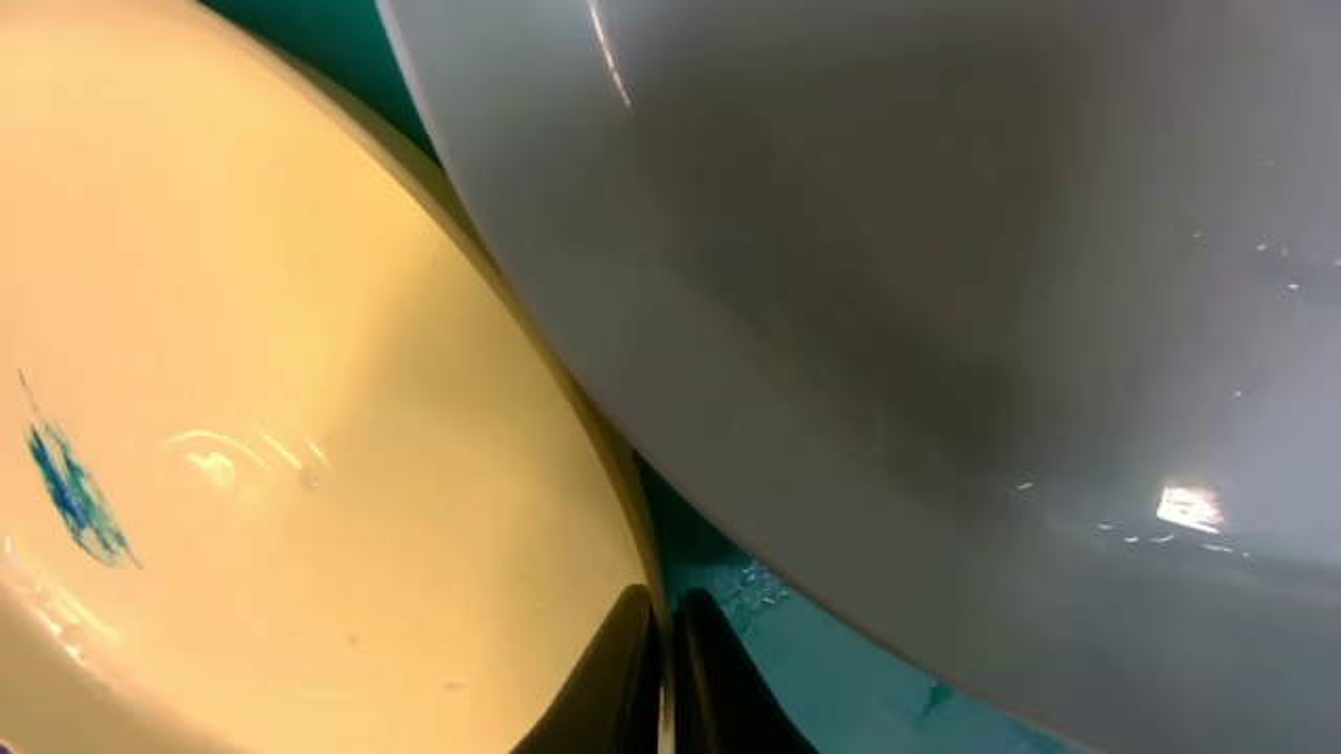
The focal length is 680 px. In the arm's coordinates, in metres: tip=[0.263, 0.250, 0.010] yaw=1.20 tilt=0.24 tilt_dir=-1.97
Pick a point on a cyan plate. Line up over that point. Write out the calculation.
Cyan plate: at (941, 294)
Going straight down, the gripper lands at: (686, 555)
Error right in the picture ≈ 0.030 m
Error up in the picture ≈ 0.046 m
Picture right, in the arm's axes = (cos(yaw), sin(yaw)) = (cos(1.20), sin(1.20)) = (0.362, 0.932)
Picture up, in the arm's axes = (-sin(yaw), cos(yaw)) = (-0.932, 0.362)
Move = error right * picture right + error up * picture up = 0.030 * (0.362, 0.932) + 0.046 * (-0.932, 0.362) = (-0.032, 0.045) m
New position = tip + move = (0.263, 0.250) + (-0.032, 0.045) = (0.231, 0.295) m
Length of the move = sqrt((-0.032)^2 + 0.045^2) = 0.055 m
Lined up to begin with (within 0.02 m)? 0.055 >= 0.02, so no
